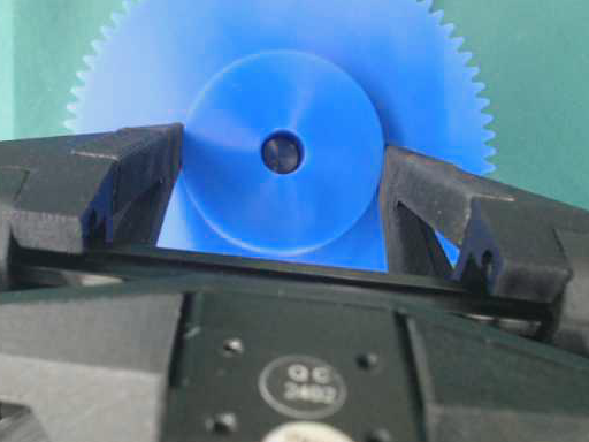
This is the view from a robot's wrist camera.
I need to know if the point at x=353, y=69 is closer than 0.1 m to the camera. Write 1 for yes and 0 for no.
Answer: 0
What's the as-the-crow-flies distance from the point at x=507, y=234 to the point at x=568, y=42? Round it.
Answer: 16 cm.
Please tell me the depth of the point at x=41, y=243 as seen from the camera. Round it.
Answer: 12 cm.
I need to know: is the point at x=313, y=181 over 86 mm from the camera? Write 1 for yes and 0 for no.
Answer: 1
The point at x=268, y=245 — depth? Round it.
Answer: 21 cm.
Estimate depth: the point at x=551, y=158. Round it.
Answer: 27 cm.
